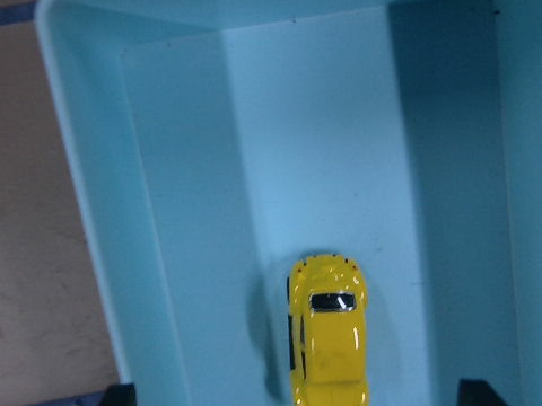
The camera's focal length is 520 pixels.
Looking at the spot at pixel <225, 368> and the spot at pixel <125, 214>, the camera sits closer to the spot at pixel <125, 214>.
